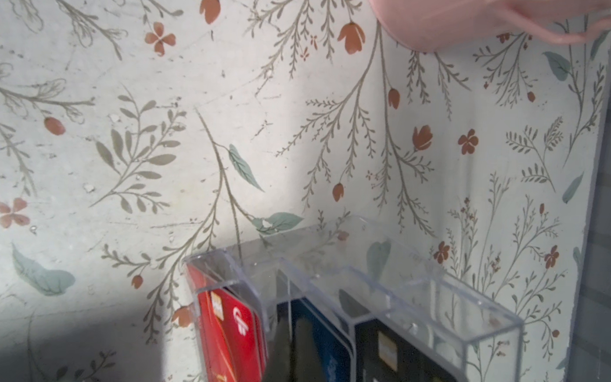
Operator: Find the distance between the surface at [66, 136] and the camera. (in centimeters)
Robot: 12.0cm
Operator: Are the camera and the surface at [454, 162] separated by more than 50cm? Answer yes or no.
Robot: no
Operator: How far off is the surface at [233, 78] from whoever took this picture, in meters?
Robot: 0.140m
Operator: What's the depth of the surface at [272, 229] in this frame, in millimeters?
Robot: 166mm
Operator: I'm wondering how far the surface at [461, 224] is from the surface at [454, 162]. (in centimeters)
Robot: 4.5cm
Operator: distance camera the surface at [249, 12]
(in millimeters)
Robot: 136mm
